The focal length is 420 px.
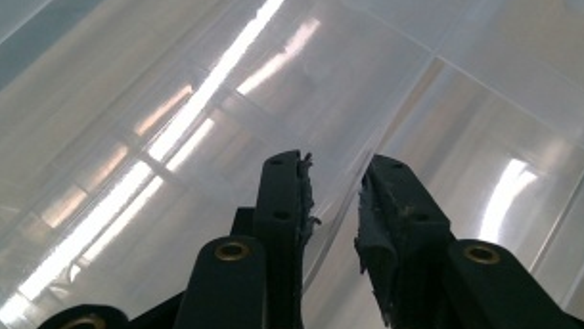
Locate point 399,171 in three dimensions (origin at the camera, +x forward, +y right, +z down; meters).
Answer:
(0.102, 0.027, 0.002)

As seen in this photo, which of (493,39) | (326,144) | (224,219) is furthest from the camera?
(493,39)

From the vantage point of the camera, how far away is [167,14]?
33.2cm

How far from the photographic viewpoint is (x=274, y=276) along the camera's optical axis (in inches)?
3.14

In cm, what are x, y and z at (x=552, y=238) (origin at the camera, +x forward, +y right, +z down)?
(28.2, 18.0, 5.1)

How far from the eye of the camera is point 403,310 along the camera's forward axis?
0.266 feet

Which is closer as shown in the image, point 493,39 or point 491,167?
point 491,167

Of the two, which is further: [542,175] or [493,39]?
[493,39]

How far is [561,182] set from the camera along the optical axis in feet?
0.976

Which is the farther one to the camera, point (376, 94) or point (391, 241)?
point (376, 94)

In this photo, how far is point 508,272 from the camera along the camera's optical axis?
0.068 metres

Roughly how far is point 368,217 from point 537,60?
315 mm

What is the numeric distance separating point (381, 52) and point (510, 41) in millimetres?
108

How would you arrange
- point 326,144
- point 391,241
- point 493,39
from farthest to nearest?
point 493,39 > point 326,144 > point 391,241

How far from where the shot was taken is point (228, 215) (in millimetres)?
281

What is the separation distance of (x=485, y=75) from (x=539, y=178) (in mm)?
90

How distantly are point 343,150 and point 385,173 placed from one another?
207mm

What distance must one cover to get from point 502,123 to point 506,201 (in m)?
0.062

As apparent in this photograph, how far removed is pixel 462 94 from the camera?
0.322 metres

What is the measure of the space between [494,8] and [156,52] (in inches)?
11.07

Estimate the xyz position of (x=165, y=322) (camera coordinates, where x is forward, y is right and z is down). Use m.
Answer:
(0.068, -0.021, 0.026)

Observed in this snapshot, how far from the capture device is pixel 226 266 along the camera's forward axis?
0.069m

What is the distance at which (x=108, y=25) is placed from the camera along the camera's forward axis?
322 mm
